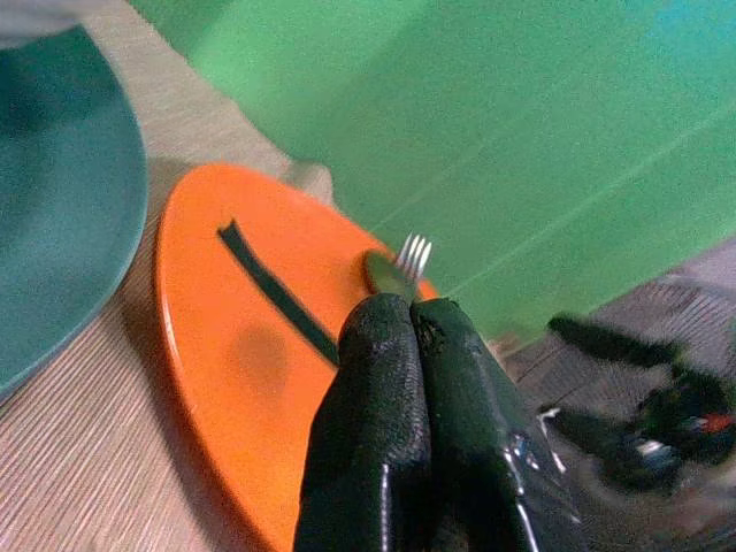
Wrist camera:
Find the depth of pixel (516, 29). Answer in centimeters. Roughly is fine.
Close to 27 cm.
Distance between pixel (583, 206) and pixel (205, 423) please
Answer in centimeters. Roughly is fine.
About 29 cm apart.
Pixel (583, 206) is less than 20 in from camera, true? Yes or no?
yes
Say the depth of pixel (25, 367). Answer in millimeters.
103 mm or so.
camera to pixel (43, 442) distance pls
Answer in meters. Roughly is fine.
Roughly 0.12 m from the viewpoint.
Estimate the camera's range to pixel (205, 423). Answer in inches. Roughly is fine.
The depth is 6 in.
